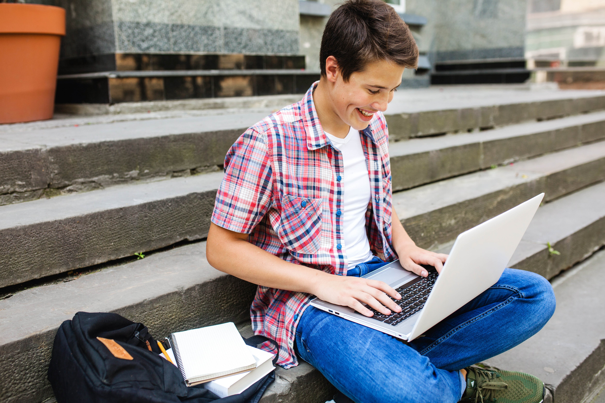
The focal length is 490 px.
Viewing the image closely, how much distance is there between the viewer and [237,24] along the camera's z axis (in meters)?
4.11

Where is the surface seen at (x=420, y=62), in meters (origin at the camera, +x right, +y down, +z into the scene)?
(2.00, -2.36, 8.30)

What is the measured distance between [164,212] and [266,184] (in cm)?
71

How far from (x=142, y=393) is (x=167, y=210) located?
100cm

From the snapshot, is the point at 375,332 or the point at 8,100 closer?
the point at 375,332

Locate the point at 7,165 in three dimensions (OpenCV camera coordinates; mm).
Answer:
(-1178, -146, 1954)

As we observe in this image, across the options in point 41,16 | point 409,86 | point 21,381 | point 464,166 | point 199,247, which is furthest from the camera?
point 409,86

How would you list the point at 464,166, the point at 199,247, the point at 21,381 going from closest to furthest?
the point at 21,381
the point at 199,247
the point at 464,166

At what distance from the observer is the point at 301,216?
5.23 feet

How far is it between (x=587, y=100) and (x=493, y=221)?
552cm

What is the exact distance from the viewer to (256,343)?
5.53ft

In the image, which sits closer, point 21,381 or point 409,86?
point 21,381

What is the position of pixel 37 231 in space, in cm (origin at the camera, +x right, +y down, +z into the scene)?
(-92, 10, 170)

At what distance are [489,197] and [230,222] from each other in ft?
7.24

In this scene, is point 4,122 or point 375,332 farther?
point 4,122

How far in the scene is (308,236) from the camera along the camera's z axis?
63.1 inches

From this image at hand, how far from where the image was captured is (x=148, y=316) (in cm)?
163

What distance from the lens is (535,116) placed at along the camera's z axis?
5012mm

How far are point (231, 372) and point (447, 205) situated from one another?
6.04ft

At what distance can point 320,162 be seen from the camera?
5.39ft

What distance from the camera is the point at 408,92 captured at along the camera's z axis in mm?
6973

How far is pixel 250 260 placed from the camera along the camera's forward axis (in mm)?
1521

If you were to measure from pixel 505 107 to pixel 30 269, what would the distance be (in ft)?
13.9
